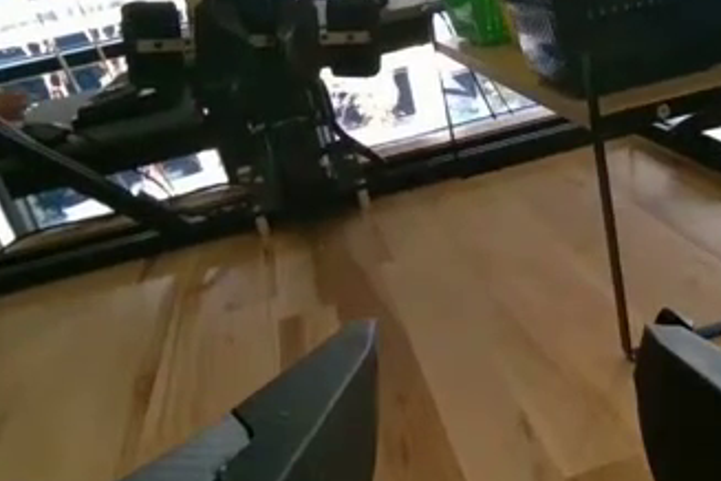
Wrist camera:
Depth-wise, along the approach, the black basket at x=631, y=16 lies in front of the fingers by 28.4 centimeters.
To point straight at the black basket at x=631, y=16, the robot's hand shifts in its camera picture up.
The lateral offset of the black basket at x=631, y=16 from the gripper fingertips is 8.3 centimeters to the right.
